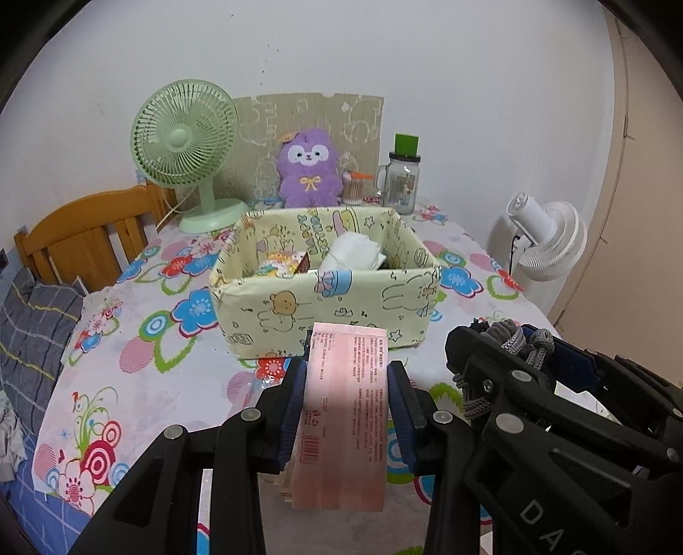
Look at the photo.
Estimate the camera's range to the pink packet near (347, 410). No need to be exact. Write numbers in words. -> eleven centimetres
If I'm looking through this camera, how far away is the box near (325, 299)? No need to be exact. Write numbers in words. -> twenty-one centimetres
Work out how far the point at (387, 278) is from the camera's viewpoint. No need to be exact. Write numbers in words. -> twenty centimetres
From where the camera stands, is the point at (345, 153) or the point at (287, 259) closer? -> the point at (287, 259)
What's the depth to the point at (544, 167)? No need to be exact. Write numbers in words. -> sixty-five centimetres
